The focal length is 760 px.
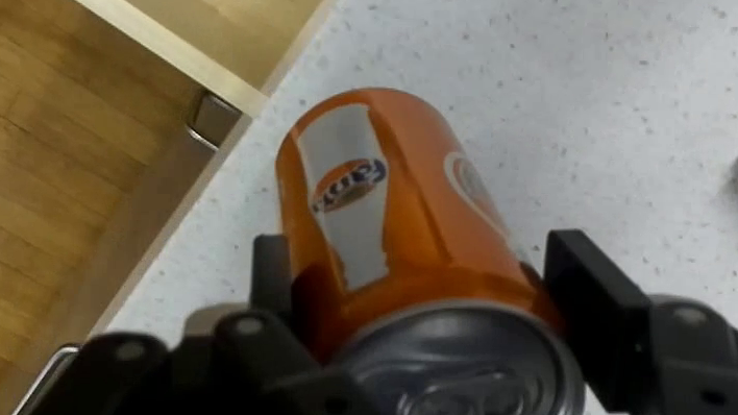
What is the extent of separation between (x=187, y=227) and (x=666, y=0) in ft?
0.605

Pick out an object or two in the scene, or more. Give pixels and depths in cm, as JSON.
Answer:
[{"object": "orange cylindrical metal can", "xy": [421, 253], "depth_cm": 14.3}]

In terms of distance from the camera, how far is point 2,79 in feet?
3.622

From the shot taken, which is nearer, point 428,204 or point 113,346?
point 113,346

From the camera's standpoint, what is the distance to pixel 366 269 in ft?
0.468

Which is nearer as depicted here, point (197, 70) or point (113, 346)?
point (113, 346)

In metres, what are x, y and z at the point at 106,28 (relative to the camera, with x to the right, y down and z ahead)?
(-0.386, -0.264, 1.089)

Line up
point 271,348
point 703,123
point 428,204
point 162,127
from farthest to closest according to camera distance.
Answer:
point 162,127, point 703,123, point 428,204, point 271,348

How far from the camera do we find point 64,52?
1097 millimetres

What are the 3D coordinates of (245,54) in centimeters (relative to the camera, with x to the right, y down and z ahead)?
(-6.1, -7.5, 37.1)

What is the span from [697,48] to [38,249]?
1.153 metres

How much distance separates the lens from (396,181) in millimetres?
165

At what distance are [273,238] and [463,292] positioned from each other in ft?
0.143

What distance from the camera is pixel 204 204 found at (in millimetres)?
278

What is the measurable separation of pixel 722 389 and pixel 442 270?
1.89 inches

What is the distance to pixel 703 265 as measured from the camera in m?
0.313

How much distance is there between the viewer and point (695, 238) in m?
0.308

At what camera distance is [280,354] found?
0.379 ft
